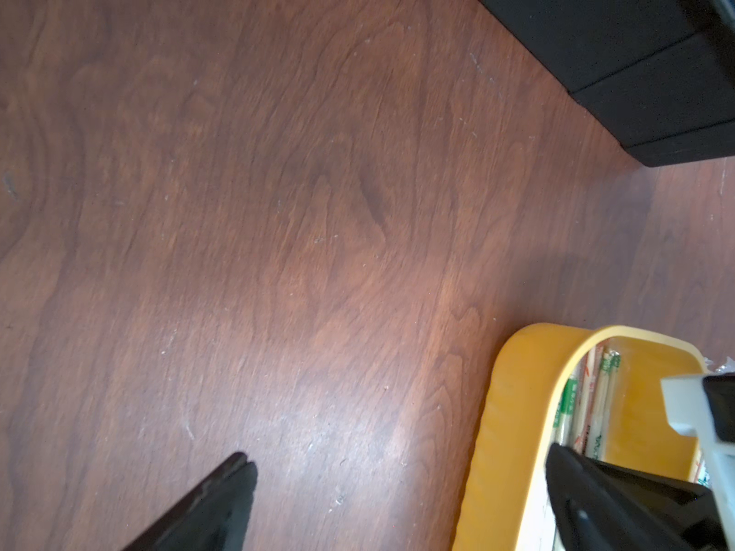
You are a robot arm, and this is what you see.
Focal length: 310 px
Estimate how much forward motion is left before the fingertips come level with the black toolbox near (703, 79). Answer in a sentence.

The fingertips would draw level with the black toolbox near (703, 79) after a forward move of 13.7 cm.

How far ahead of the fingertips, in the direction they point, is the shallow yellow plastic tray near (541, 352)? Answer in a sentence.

The approach-axis offset between the TCP and the shallow yellow plastic tray near (541, 352) is 9.8 cm.

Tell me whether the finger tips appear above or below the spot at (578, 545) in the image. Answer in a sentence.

The finger tips appear above the spot at (578, 545) in the image.

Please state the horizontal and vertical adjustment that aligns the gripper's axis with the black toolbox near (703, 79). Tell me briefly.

Move the gripper 16.5 cm right and 10.4 cm up.

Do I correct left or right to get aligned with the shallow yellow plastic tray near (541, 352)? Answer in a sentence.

Compared with the jaws, the shallow yellow plastic tray near (541, 352) is off to the right.

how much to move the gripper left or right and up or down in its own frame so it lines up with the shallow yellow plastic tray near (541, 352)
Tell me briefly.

Go 8.9 cm right and 4.3 cm down.

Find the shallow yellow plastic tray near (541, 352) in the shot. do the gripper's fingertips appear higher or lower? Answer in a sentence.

In the shot, the gripper's fingertips appear lower than the shallow yellow plastic tray near (541, 352).

